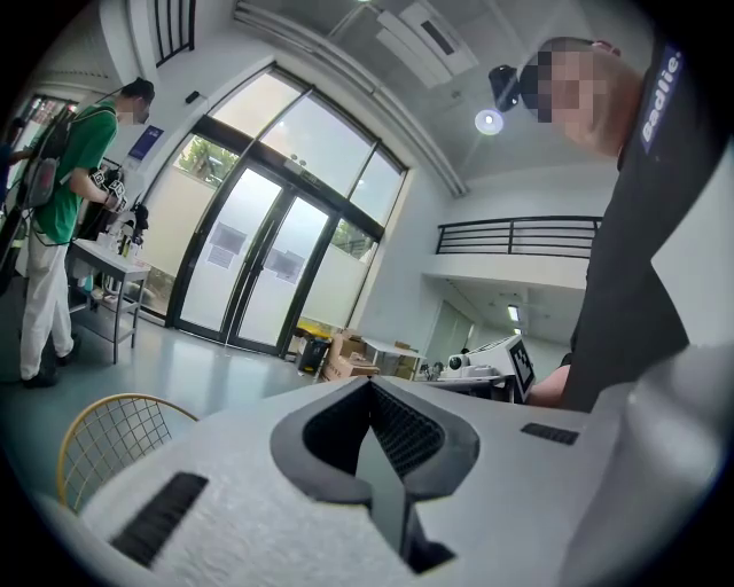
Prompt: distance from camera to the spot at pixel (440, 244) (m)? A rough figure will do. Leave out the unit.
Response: 3.6

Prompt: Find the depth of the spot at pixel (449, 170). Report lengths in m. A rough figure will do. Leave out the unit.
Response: 3.2

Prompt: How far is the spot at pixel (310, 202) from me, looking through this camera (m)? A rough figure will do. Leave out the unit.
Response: 2.3

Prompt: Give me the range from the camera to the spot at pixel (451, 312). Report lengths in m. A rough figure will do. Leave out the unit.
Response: 4.6

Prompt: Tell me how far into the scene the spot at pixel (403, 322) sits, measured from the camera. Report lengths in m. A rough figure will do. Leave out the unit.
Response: 3.4

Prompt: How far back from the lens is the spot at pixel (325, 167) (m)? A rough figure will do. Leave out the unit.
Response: 2.4

